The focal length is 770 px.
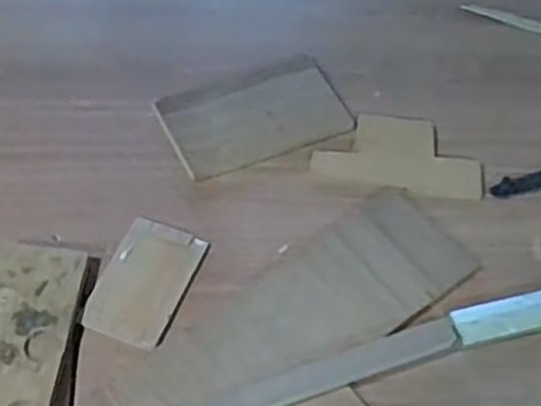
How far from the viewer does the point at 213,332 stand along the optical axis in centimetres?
76.3

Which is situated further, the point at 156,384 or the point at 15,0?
the point at 15,0

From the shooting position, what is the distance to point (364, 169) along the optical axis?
2.976 ft

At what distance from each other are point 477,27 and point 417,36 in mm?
93

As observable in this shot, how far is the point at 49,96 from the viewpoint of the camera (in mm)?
943

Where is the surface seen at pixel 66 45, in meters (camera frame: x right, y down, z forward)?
(-0.268, -0.206, 1.001)

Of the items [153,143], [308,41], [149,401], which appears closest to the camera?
[149,401]

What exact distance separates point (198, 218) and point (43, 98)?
10.35 inches

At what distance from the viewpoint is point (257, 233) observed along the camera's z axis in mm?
839

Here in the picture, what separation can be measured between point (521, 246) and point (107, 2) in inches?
24.58

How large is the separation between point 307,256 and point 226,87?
25.5 cm

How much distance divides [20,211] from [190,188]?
7.42 inches

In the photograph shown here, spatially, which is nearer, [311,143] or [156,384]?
[156,384]

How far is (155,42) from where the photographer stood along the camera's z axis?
99.1 centimetres

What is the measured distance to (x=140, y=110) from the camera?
3.054ft

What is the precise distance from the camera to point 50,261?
791 millimetres

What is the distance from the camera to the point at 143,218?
845 mm

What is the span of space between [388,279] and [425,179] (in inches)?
5.98

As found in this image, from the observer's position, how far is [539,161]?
3.061ft

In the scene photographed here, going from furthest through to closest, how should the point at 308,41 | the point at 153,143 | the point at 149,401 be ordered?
the point at 308,41 > the point at 153,143 > the point at 149,401

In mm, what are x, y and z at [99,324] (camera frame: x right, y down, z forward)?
(-170, 121, 760)

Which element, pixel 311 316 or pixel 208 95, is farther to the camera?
pixel 208 95

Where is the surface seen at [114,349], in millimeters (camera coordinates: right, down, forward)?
(-152, 143, 745)
